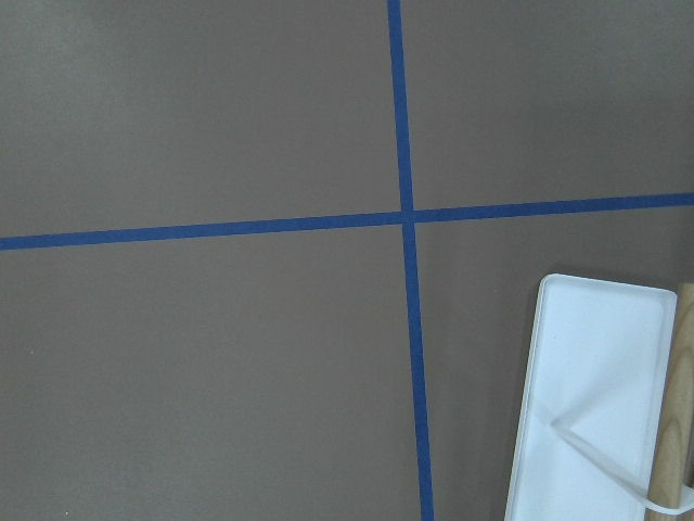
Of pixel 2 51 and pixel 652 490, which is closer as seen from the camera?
pixel 652 490

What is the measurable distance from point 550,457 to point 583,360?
0.08m

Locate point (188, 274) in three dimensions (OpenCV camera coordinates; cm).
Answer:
(-12.8, 0.8, 40.4)

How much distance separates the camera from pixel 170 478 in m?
0.41

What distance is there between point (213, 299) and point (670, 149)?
38.3 centimetres

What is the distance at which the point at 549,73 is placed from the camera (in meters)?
0.40

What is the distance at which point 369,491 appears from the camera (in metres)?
0.40

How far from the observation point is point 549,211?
0.40 metres

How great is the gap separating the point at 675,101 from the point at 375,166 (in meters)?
0.24

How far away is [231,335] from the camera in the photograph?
1.325 feet

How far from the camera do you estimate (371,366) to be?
40.2cm

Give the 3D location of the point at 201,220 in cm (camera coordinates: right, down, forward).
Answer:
(-11.7, -3.4, 40.4)

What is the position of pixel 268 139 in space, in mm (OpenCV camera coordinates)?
(-63, -99, 403)

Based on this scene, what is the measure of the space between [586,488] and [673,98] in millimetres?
317

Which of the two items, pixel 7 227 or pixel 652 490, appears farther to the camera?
pixel 7 227

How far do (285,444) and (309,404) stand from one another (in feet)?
0.12

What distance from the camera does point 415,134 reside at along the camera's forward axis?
40.1cm

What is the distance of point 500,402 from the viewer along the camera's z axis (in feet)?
1.31

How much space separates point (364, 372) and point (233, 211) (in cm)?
16.6

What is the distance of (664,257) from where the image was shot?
398 millimetres
